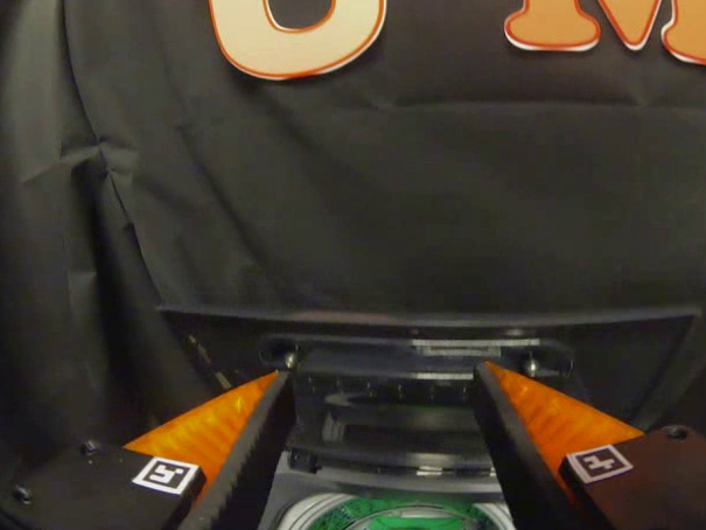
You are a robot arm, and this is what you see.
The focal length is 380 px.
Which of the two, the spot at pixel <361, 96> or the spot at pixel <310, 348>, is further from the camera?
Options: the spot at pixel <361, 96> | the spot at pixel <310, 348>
the spot at pixel <361, 96>
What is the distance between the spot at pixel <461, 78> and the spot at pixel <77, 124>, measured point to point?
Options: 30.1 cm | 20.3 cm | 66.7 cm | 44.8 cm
66.7 cm
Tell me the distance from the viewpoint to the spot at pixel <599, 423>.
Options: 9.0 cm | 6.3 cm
9.0 cm
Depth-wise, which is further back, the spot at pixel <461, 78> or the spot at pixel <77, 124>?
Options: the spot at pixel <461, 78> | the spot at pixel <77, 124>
the spot at pixel <77, 124>
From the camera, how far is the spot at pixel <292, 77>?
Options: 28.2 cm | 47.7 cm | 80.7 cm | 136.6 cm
47.7 cm
